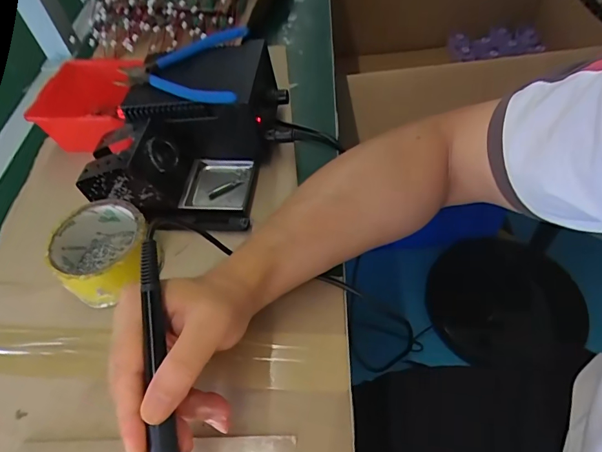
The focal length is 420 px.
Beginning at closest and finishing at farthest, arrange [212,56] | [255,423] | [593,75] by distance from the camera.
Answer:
[593,75] < [255,423] < [212,56]

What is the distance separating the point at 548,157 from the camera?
295 millimetres

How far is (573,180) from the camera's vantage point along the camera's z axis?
284mm

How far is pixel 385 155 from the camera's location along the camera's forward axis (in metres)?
0.363

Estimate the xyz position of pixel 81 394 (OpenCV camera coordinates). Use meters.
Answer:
(-0.170, 0.131, 0.325)

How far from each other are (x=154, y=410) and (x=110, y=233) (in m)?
0.236

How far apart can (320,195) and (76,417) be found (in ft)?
0.830

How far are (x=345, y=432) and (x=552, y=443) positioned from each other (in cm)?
28.6

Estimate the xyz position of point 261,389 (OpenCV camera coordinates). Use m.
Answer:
(-0.030, 0.125, 0.323)

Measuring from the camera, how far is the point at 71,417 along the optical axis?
0.318m

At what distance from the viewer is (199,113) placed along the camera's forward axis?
16.27 inches

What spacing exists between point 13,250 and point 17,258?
0.013 meters

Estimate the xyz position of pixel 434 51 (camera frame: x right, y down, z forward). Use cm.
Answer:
(35.9, -47.1, 113.2)

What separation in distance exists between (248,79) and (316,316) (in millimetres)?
240

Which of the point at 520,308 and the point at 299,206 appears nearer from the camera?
the point at 299,206

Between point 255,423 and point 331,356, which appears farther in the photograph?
point 331,356

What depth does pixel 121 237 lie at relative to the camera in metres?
0.420

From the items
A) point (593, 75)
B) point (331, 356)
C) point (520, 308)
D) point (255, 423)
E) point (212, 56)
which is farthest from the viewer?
point (520, 308)

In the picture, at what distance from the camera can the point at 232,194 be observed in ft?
1.423

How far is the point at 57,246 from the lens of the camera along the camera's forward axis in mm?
377

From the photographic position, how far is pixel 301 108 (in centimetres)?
65.3

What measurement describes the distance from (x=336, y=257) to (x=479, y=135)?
168 millimetres

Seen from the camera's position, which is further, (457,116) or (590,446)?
(457,116)
